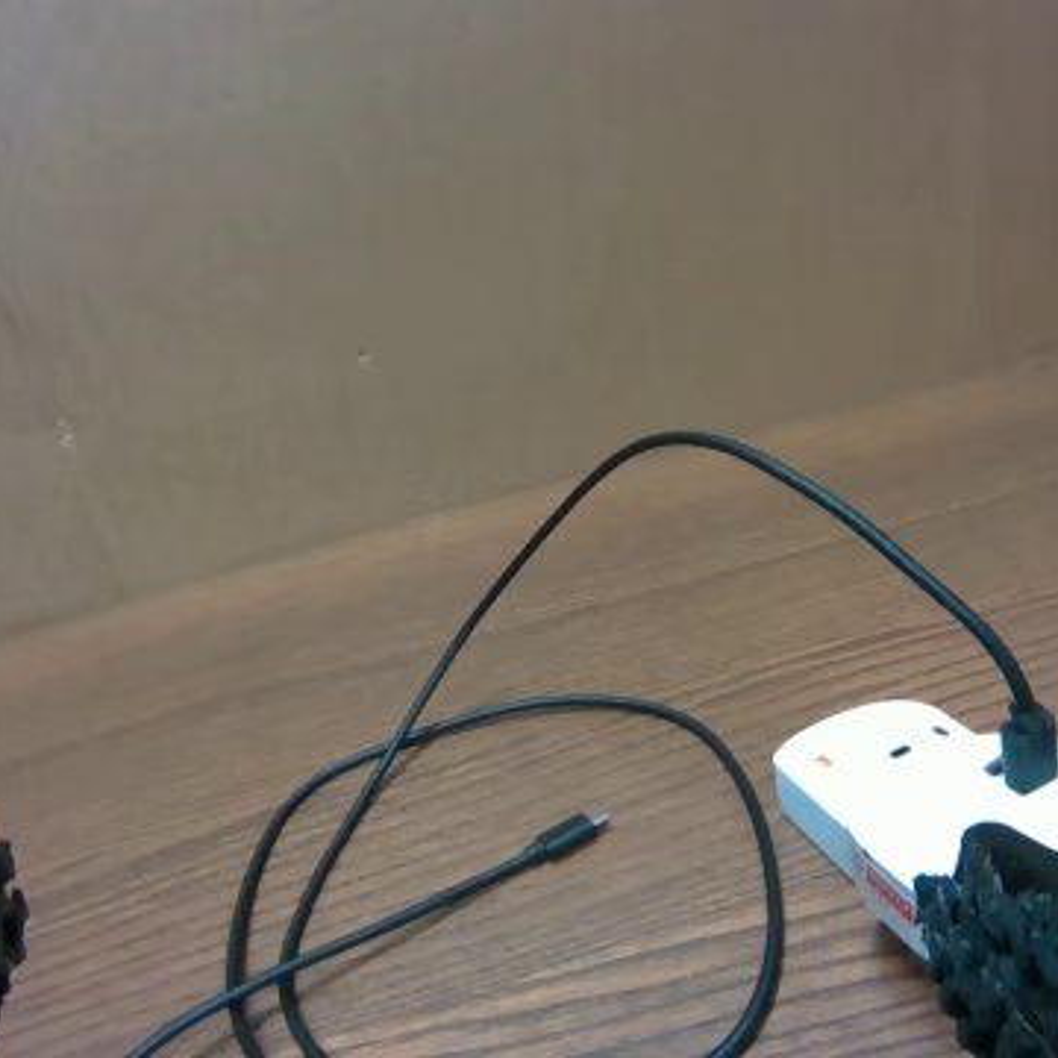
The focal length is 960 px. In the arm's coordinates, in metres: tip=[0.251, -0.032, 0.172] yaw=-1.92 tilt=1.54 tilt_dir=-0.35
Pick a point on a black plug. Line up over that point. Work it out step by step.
Black plug: pixel (1033, 750)
Going straight down, the gripper lands: below the image
Gap right in the image ≈ 0.119 m
Gap up in the image ≈ 0.129 m
Image right, in the arm's axes = (cos(yaw), sin(yaw)) = (cos(-1.92), sin(-1.92)) = (-0.342, -0.940)
Image up, in the arm's axes = (-sin(yaw), cos(yaw)) = (0.940, -0.342)
Move = gap right * image right + gap up * image up = 0.119 * (-0.342, -0.940) + 0.129 * (0.940, -0.342) = (0.081, -0.156) m
Goal = tip + move = (0.251, -0.032) + (0.081, -0.156) = (0.332, -0.188) m
Distance to move = sqrt(0.081^2 + (-0.156)^2) = 0.176 m
Lined up already (within 0.02 m)? 0.176 >= 0.02, so no
